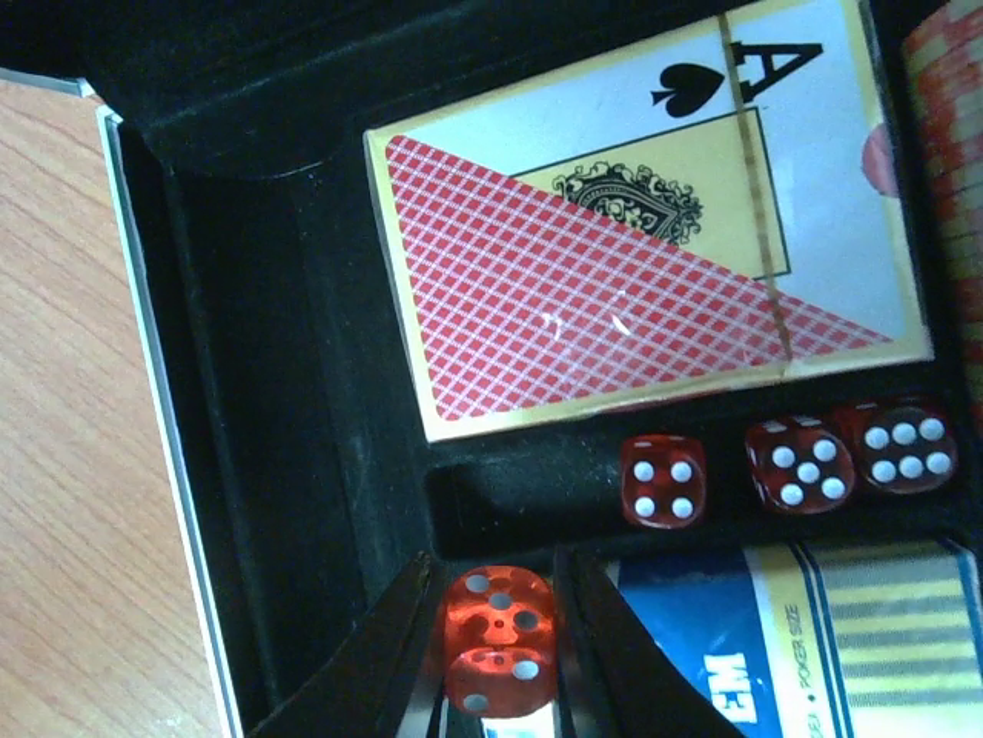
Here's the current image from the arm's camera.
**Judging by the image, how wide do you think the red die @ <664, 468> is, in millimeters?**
15 mm

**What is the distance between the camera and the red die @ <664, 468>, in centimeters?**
11.4 cm

